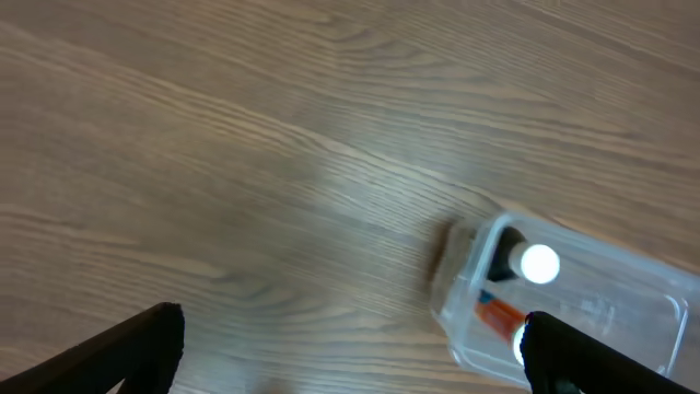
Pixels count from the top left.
The surface at (352,332) is at a depth of 0.368 m.
From the viewpoint of this photo, the container seen at (613,317) is 0.396 m away.
Comparing how far the bottle cap seen at (538,264) and the surface at (426,178) are from the camera, the nearer is the bottle cap seen at (538,264).
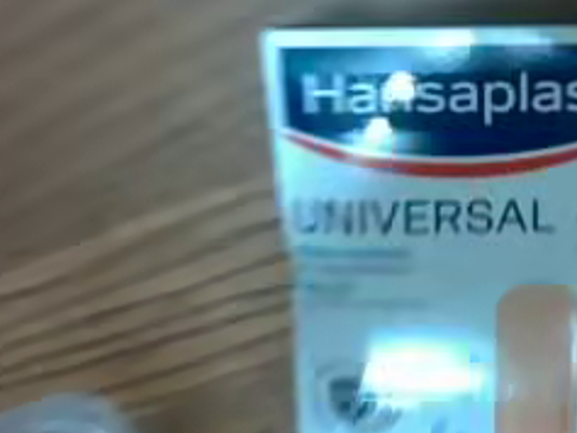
The surface at (220,329) is at a depth of 0.233 m.
From the viewpoint of this photo, the surface at (383,169) is 0.165 m away.
Comparing how far the surface at (149,419) and the surface at (356,47) are from the camera, the nearer is the surface at (356,47).
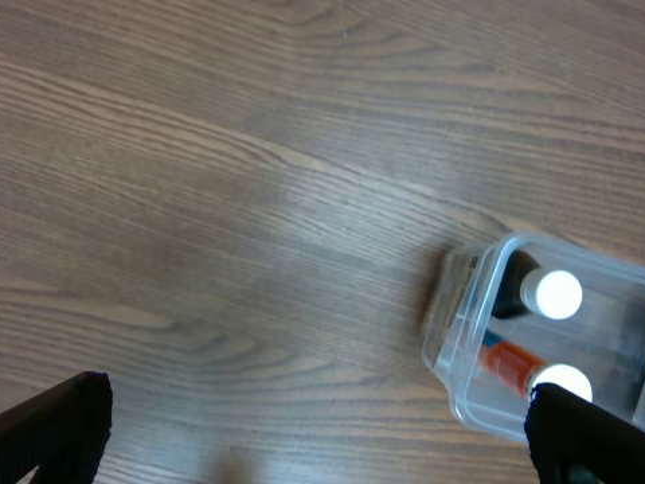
The surface at (24,326) is at a depth of 0.337 m.
From the viewpoint of this photo, the surface at (122,84) is 0.342 m away.
Comparing how far the surface at (18,401) and the surface at (46,413) are from the camera, the nearer is the surface at (46,413).
